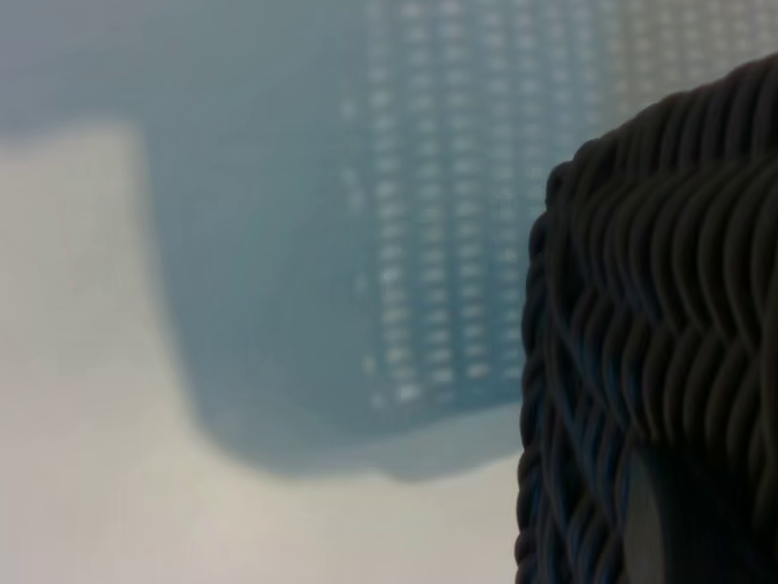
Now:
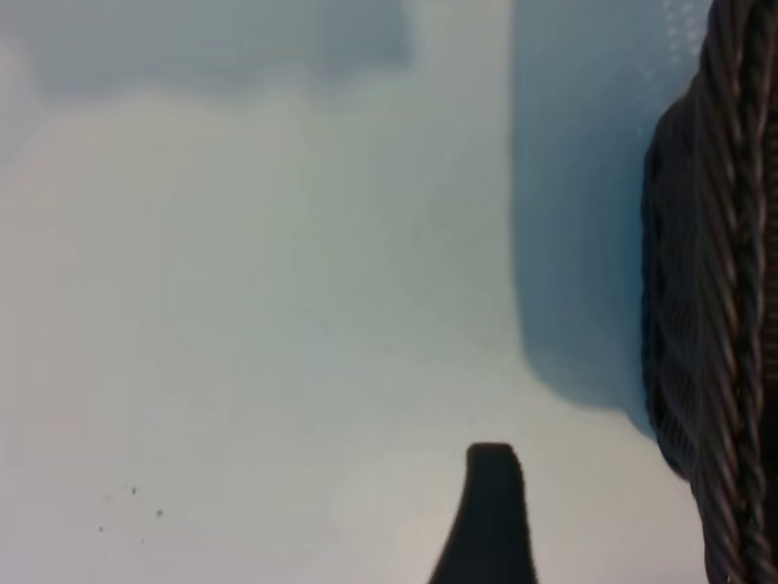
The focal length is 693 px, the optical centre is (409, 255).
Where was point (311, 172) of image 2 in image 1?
[24, 152]
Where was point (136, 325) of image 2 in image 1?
out of view
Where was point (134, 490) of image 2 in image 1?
out of view
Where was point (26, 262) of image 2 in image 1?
out of view
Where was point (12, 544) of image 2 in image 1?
out of view
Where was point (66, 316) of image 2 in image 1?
out of view
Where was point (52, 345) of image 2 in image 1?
out of view
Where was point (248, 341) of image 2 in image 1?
out of view
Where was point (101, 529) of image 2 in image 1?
out of view
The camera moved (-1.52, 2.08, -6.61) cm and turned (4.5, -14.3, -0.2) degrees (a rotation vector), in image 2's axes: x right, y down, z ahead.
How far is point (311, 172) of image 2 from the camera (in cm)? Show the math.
Same point in image 1: (24, 152)
Lens distortion: small
Without the rotation = (24, 152) rotated by (-4.5, 14.3, 0.2) degrees = (229, 214)
Parallax in x = 229 − 311 = -82 px
Pixels from centre = 229 − 409 = -180 px
Depth = (focal length × move right − pixels from centre × move ahead) / parallax = (693 × (-1.52) − (-180) × (-6.61)) / (-82) = (-1053.36 − 1189.8) / (-82) = -2243.16 / (-82) = 27.4 cm
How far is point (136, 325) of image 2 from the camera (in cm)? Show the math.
Same point in image 1: out of view, so can't triangulate
Depth by eye ≈ 26.7 cm
